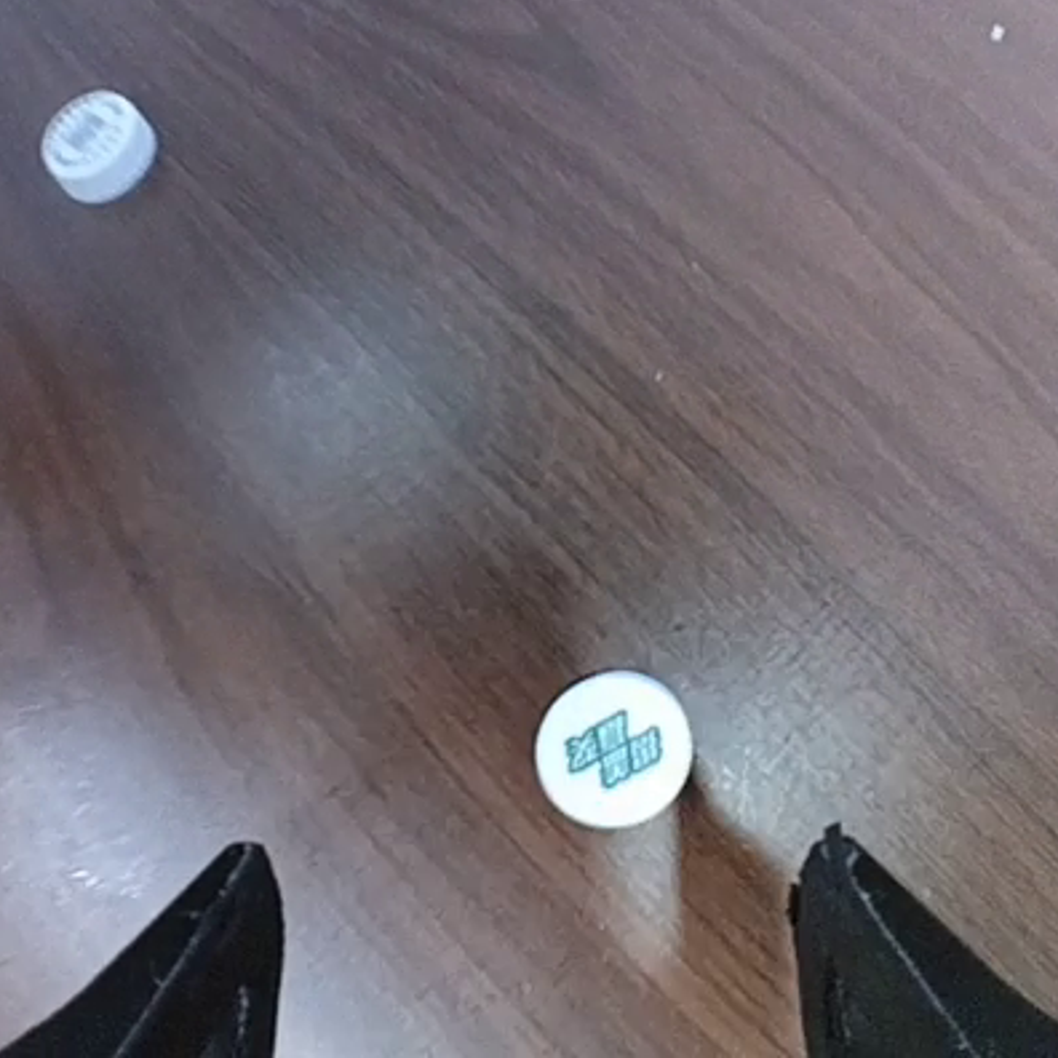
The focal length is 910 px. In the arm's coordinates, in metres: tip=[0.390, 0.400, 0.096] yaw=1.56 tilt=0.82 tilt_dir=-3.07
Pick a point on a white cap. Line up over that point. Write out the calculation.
White cap: at (613, 744)
Spot straight below the gripper: (575, 845)
Error right in the picture ≈ 0.008 m
Error up in the picture ≈ 0.020 m
Picture right, in the arm's axes = (cos(yaw), sin(yaw)) = (cos(1.56), sin(1.56)) = (0.011, 1.000)
Picture up, in the arm's axes = (-sin(yaw), cos(yaw)) = (-1.000, 0.011)
Move = error right × picture right + error up × picture up = 0.008 × (0.011, 1.000) + 0.020 × (-1.000, 0.011) = (-0.020, 0.008) m
Goal = tip + move = (0.390, 0.400) + (-0.020, 0.008) = (0.370, 0.408) m
Distance to move = √((-0.020)² + 0.008²) = 0.022 m
Lined up before the move (within 0.02 m)? 0.022 ≥ 0.02, so no
